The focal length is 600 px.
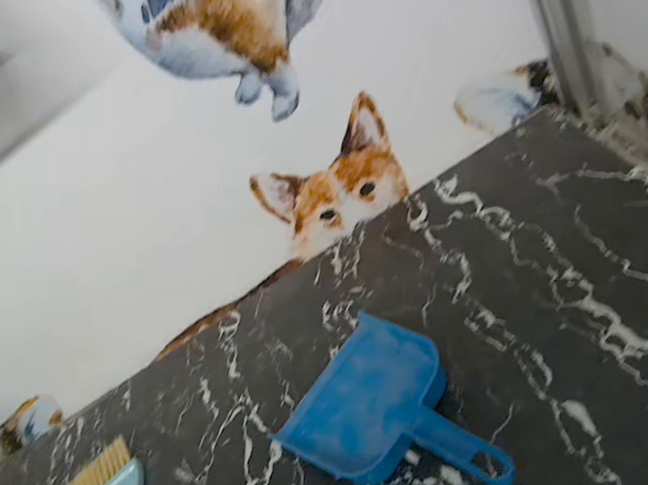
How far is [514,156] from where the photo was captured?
1.946ft

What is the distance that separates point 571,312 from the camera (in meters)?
0.448

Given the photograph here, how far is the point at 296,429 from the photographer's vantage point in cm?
49.2

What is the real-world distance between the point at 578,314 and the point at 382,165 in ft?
0.870

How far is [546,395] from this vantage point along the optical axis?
0.415m

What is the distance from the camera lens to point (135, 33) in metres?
0.530

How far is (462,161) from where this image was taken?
631mm

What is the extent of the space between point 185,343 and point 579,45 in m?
0.491

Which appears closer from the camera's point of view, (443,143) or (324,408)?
(324,408)

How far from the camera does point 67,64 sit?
0.528m

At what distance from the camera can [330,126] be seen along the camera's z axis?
24.20 inches

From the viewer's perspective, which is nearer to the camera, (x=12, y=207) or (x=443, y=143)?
(x=12, y=207)

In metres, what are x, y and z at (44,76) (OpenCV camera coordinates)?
(-0.256, -0.141, 0.528)

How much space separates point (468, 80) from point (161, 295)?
1.275 feet

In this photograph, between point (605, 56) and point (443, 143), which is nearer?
point (605, 56)

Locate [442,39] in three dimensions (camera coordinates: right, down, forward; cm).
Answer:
(11.4, -18.7, 60.1)

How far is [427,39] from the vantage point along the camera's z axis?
59.8 cm

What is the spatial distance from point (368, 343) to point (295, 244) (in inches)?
7.10

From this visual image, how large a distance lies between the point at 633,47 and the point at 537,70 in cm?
11.5

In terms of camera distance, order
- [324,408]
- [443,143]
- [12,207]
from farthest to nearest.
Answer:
1. [443,143]
2. [12,207]
3. [324,408]

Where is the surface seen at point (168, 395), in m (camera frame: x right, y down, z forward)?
(-0.163, 0.148, 0.610)

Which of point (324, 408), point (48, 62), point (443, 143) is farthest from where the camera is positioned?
point (443, 143)

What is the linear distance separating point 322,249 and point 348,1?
0.246 m
